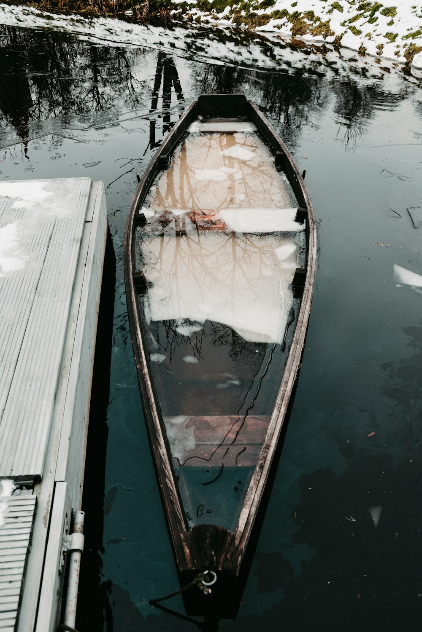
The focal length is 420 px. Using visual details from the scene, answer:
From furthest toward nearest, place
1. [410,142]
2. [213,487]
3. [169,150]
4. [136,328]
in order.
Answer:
[410,142] → [169,150] → [136,328] → [213,487]

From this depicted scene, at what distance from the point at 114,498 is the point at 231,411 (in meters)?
1.31

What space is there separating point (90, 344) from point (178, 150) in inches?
204

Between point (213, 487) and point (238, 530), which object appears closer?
point (238, 530)

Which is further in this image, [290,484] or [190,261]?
[190,261]

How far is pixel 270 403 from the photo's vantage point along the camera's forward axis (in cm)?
394

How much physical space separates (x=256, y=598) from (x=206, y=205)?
5102mm

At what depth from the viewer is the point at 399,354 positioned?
508 cm

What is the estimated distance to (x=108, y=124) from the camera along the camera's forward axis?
11.0m

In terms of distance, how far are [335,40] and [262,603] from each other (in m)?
20.3

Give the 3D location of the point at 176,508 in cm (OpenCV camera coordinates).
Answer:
(-24, 134, 292)

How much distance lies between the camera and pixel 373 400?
4.60 m

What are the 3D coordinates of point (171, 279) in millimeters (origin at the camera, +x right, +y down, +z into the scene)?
(-489, -447, 5227)

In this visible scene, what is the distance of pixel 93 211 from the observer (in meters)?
5.47

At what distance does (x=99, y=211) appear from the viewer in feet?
18.3

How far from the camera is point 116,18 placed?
2142 cm

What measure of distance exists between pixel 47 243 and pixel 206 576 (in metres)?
3.78

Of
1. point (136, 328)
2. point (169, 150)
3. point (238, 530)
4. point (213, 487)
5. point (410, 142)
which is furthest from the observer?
point (410, 142)

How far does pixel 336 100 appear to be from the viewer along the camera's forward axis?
12.5 metres

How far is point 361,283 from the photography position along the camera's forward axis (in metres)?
6.08

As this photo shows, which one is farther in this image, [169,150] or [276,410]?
[169,150]

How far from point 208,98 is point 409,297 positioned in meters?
6.30

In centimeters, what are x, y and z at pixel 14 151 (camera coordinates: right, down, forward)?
(-452, -380, 973)
